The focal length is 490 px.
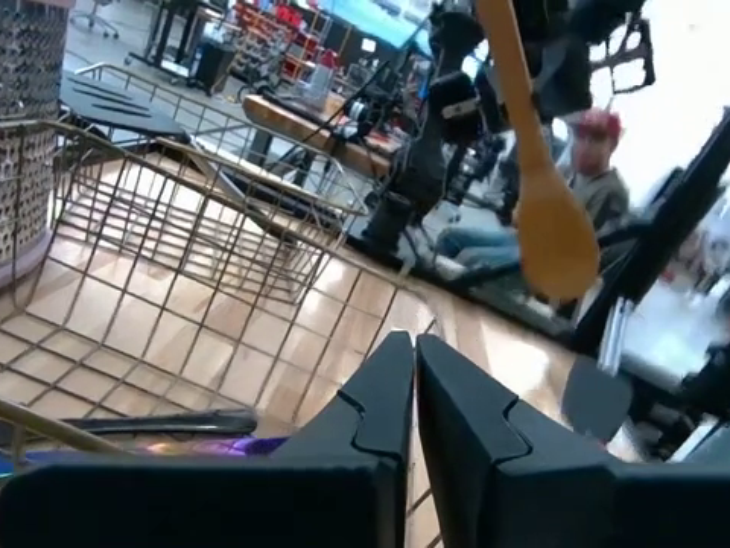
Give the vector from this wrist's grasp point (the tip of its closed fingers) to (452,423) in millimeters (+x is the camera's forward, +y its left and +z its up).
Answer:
(-33, -2, -3)

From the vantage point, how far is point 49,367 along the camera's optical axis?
0.306 meters

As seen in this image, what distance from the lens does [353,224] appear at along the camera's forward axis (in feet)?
2.589

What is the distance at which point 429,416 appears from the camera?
9.1 centimetres

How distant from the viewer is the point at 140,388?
1.090 feet

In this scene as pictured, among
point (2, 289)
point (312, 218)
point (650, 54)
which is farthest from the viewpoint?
point (312, 218)

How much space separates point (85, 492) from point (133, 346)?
0.362 meters

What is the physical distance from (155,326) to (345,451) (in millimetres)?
347

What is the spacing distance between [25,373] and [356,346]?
0.862 ft

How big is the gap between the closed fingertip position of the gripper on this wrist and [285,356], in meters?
0.322

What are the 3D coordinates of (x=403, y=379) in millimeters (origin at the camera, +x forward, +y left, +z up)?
(82, -6, -18)

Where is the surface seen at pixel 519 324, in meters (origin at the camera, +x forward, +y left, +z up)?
(0.871, -0.275, -0.091)

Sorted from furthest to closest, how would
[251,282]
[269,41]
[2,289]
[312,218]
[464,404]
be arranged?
[269,41] > [312,218] > [251,282] > [2,289] > [464,404]

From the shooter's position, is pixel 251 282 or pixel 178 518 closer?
pixel 178 518

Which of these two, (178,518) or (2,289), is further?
(2,289)

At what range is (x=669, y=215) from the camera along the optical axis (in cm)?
75.4

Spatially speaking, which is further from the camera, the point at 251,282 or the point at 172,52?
the point at 172,52

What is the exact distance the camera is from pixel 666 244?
30.22 inches

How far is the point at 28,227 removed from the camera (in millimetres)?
348

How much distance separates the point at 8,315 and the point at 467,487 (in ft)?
1.190

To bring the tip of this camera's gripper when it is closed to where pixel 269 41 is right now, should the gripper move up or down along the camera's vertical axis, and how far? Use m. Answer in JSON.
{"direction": "up", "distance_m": 1.618}

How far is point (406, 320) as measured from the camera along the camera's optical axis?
0.561 meters

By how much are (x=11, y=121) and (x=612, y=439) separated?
61.8 cm

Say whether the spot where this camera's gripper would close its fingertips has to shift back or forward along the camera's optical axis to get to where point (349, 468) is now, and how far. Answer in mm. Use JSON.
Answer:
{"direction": "back", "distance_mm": 73}

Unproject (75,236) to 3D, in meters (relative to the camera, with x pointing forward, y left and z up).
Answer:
(0.436, 0.256, 0.033)

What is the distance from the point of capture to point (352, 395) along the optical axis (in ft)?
0.248

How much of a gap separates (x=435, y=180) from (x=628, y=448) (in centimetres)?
43.1
